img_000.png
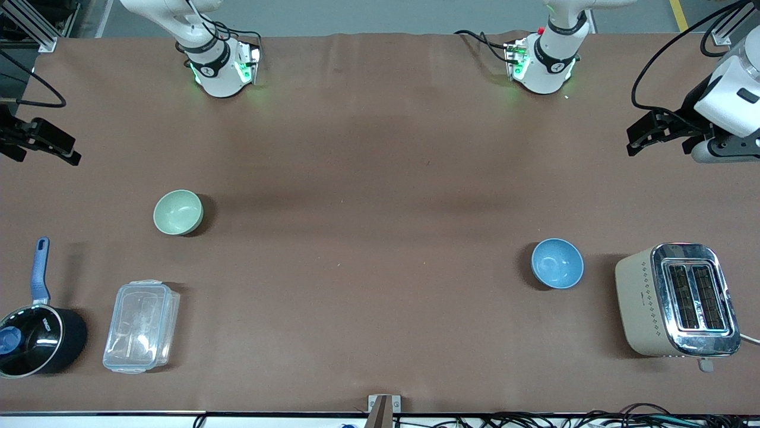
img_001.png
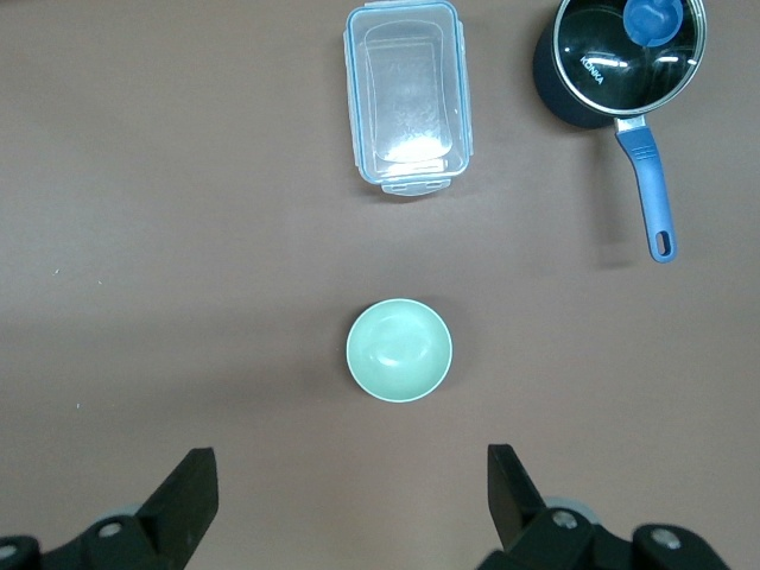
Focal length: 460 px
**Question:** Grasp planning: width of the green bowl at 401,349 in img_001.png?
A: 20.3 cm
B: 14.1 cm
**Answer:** B

